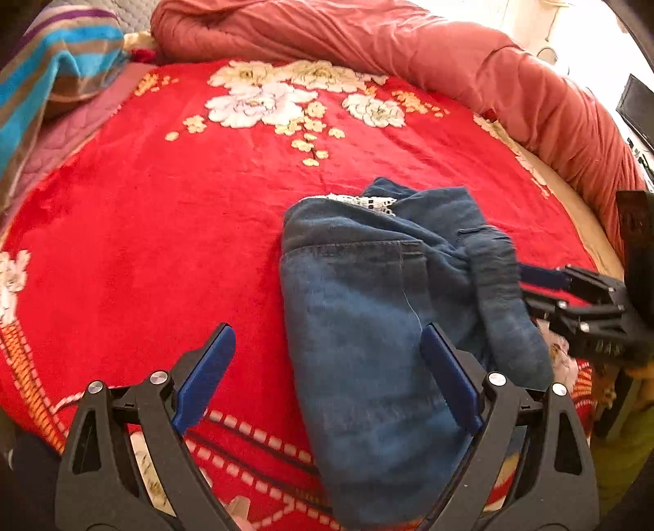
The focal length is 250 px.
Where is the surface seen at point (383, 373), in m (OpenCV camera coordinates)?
(0.026, 0.052, 0.105)

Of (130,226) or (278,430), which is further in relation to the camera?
(130,226)

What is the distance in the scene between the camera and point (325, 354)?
0.363 ft

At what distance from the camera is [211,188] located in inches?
7.82

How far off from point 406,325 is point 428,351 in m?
0.021

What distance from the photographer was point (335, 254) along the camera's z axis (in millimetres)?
139

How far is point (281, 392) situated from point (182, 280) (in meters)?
0.097

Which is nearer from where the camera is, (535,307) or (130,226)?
(535,307)

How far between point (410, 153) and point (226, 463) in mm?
354

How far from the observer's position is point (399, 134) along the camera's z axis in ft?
1.017

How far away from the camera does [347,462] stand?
0.079 metres

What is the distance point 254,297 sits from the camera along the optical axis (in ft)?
0.497

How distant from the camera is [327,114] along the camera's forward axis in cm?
30.1

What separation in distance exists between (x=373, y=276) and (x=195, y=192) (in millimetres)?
168

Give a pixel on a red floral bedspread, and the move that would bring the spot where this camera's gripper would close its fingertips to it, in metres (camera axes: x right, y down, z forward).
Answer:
[164, 228], offset (-0.129, -0.061, 0.039)

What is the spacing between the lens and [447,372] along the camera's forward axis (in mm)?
81

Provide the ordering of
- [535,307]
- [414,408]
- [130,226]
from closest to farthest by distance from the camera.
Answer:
[414,408], [535,307], [130,226]

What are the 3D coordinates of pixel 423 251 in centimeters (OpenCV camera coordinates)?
(5.4, -0.5, 13.2)
